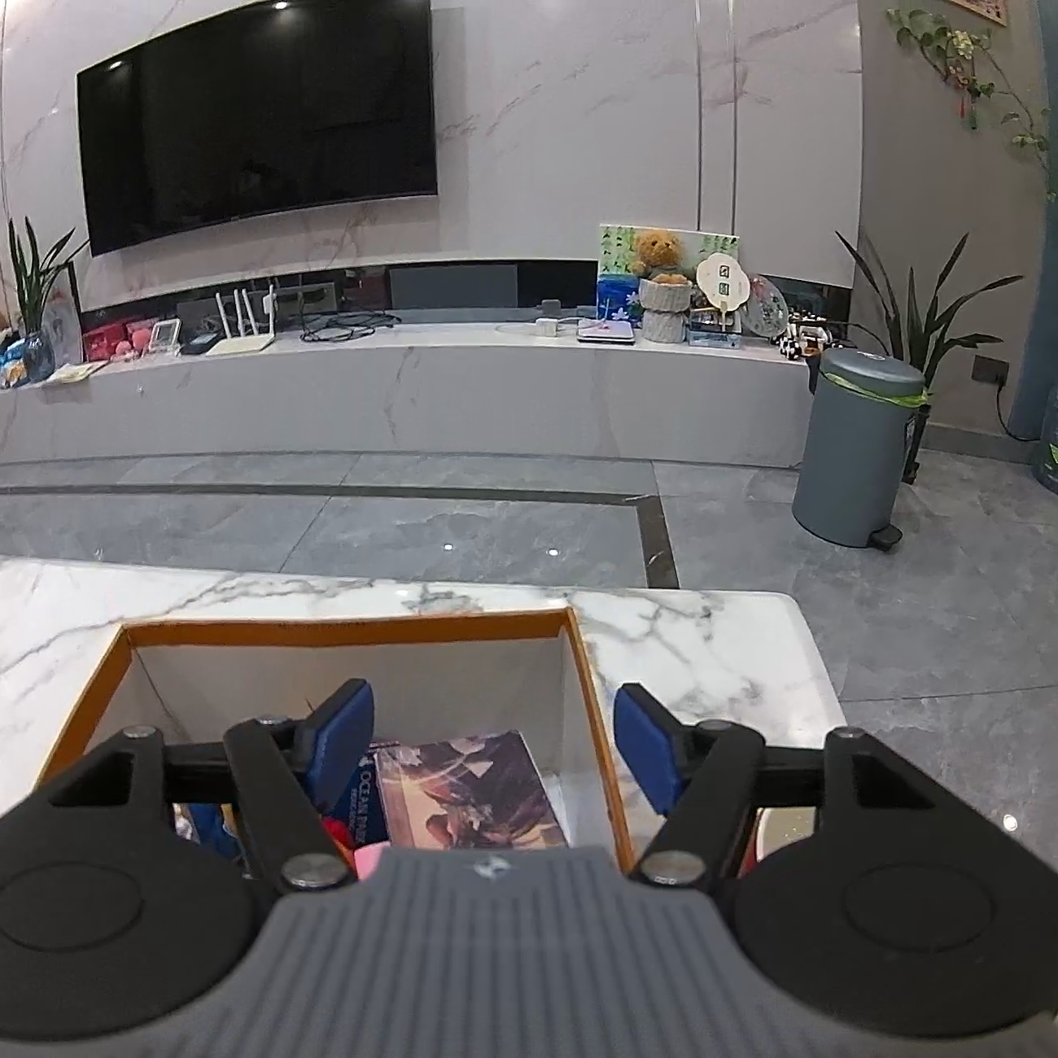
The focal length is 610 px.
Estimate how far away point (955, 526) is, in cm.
128.6
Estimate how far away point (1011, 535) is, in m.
1.234
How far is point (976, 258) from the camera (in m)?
1.283
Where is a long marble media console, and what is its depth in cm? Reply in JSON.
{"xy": [413, 387], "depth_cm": 154.2}
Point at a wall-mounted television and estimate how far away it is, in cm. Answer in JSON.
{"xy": [277, 104], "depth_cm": 126.2}
